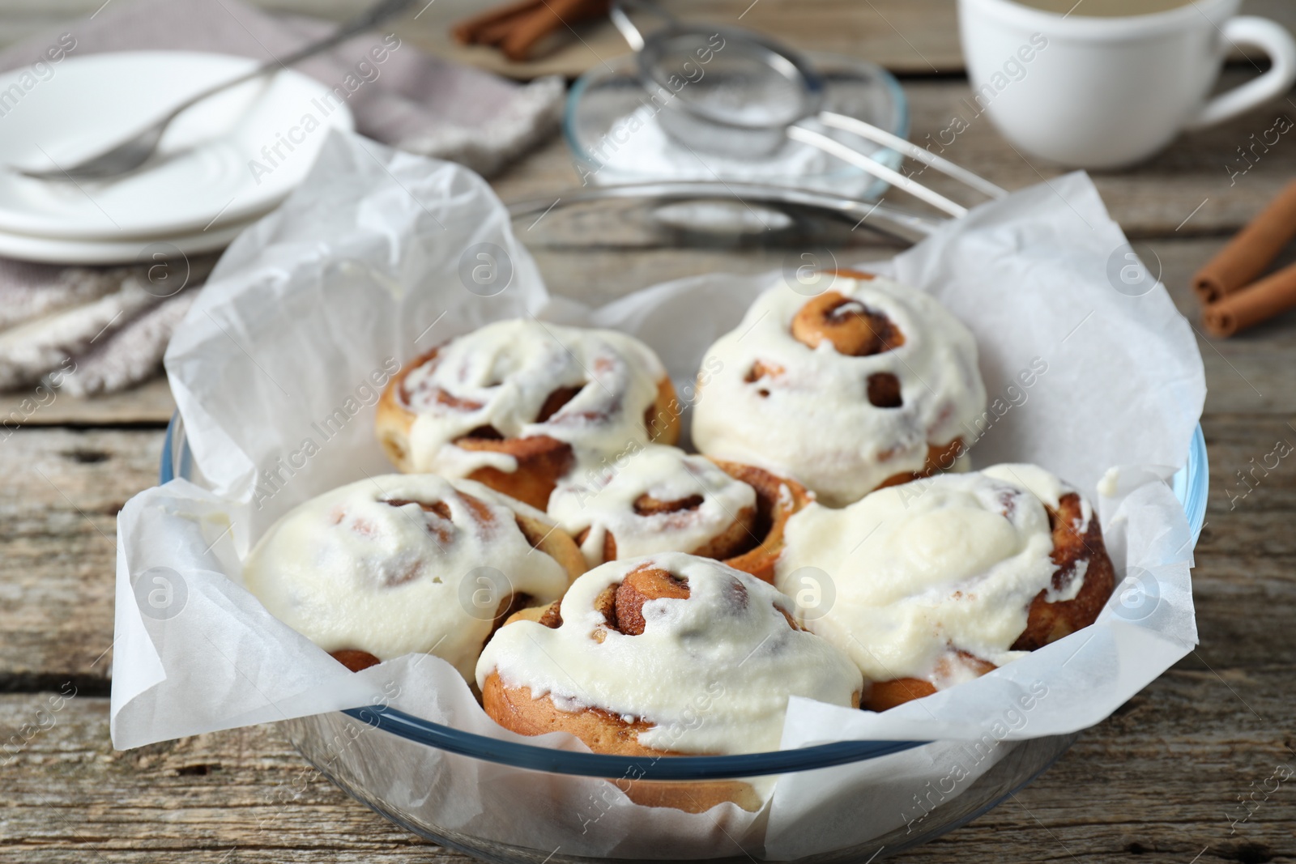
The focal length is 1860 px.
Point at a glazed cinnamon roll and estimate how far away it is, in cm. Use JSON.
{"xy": [664, 667], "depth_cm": 45.4}
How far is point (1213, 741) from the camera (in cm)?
54.3
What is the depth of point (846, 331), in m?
0.586
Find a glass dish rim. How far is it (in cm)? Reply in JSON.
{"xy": [671, 768], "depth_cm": 41.4}
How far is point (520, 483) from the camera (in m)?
0.562
